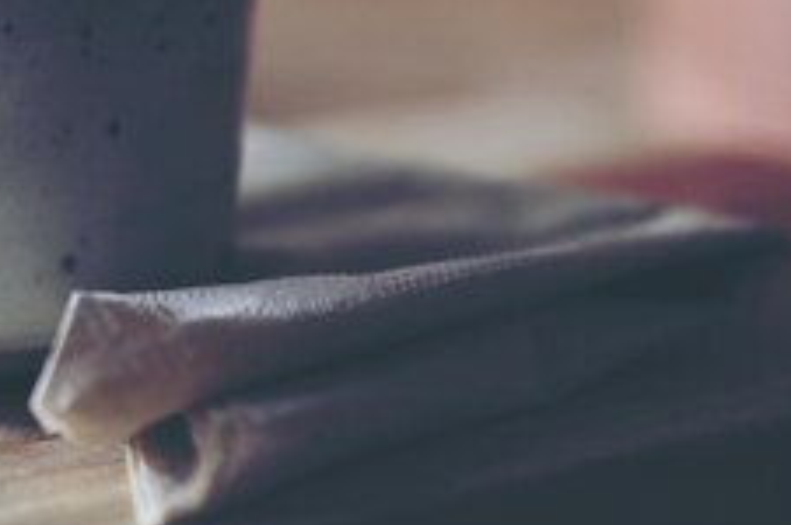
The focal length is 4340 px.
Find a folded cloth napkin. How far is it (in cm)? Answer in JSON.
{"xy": [376, 320], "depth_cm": 52.9}
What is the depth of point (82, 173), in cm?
55.0
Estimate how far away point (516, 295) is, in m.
0.549
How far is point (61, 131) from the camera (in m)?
0.547
